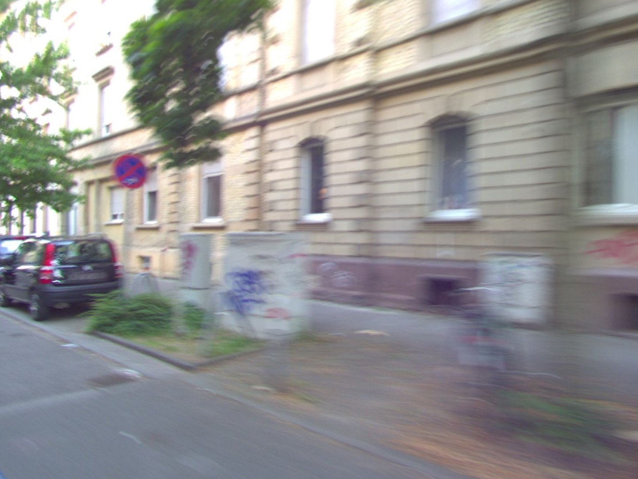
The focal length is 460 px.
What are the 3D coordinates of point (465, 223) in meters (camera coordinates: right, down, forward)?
(2.54, -0.27, 7.89)

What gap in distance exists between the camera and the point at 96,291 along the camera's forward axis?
8903mm

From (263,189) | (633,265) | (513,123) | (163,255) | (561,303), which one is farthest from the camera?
(163,255)

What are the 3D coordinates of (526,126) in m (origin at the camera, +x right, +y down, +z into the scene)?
(3.31, -1.75, 7.16)

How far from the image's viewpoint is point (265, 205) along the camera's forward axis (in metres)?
11.6

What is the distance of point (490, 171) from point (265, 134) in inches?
238

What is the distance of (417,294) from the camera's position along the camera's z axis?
27.7 feet

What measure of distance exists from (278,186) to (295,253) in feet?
15.4

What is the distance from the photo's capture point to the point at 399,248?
8.86 m

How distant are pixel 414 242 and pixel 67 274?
6436mm

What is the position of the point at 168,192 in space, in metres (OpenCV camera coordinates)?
(-4.71, -1.43, 14.64)

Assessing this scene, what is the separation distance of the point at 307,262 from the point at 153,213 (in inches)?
438

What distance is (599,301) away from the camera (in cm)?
632

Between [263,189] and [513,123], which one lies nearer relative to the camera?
[513,123]

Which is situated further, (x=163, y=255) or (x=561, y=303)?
(x=163, y=255)

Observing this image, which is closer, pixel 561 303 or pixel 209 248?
pixel 561 303

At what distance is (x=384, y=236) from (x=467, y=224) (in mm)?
1797

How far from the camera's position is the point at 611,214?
6.29 metres

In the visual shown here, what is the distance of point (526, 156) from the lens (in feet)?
23.4

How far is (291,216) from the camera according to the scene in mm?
10798

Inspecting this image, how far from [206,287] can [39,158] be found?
996cm

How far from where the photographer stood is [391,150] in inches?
354

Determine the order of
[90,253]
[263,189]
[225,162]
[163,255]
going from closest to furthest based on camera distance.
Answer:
[90,253]
[263,189]
[225,162]
[163,255]
